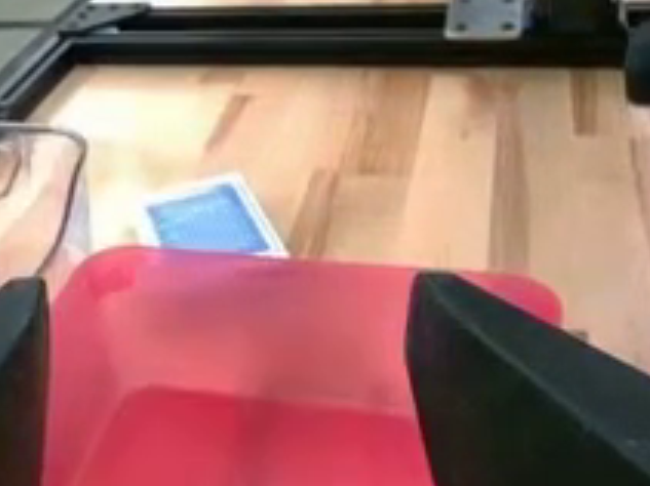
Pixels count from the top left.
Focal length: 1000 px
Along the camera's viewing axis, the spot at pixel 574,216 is 0.540m out.
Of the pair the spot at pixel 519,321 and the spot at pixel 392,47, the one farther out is the spot at pixel 392,47.
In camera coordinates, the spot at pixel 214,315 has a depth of 0.416m.
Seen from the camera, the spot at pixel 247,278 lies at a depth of 0.403m.
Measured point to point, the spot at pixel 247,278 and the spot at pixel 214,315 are 0.025m apart.
